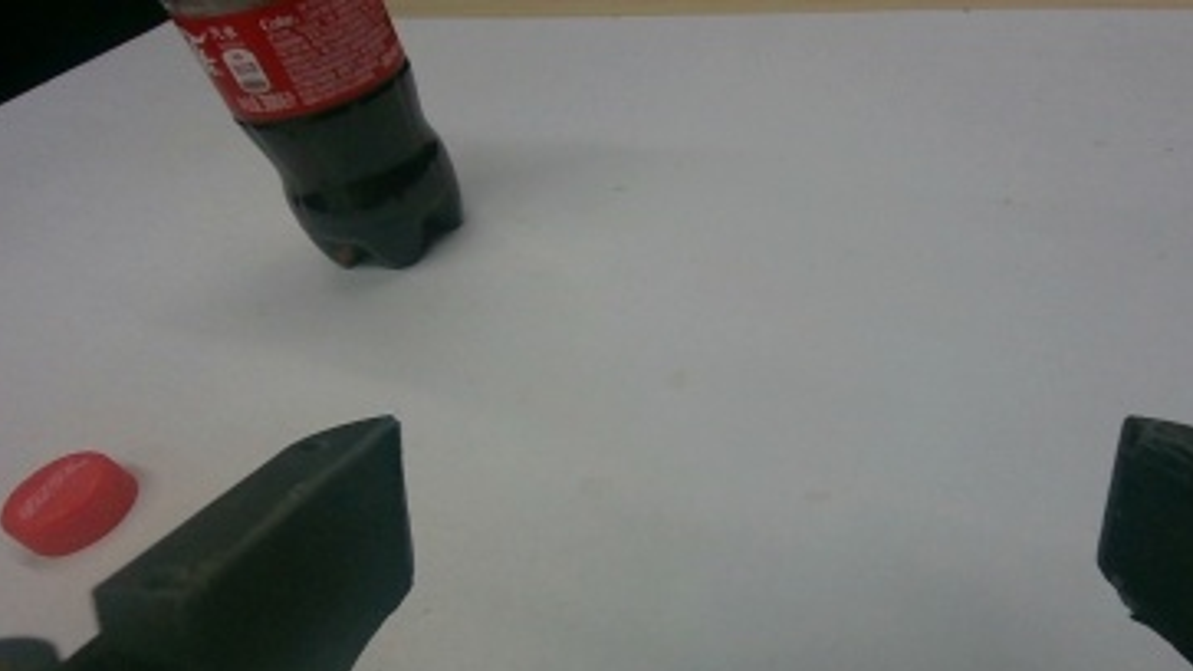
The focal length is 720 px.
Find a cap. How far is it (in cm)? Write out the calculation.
Position in the image: (67, 501)
Edge pixels: (39, 472), (102, 535)
Apparent span = sqrt((102 - 39)^2 + (535 - 472)^2) = 89 px
Physical span: about 2.5 cm
Depth = focal length * physical span / apparent span = 720 * 2.5 / 89 = 20.2 cm
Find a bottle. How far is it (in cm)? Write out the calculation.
Position in the image: (336, 133)
Edge pixels: (260, 149), (405, 59)
Apparent span = sqrt((405 - 260)^2 + (149 - 59)^2) = 171 px
Physical span: about 5.8 cm
Depth = focal length * physical span / apparent span = 720 * 5.8 / 171 = 24.4 cm
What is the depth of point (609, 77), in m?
0.368
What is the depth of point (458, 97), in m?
0.384
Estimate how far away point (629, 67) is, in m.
0.373
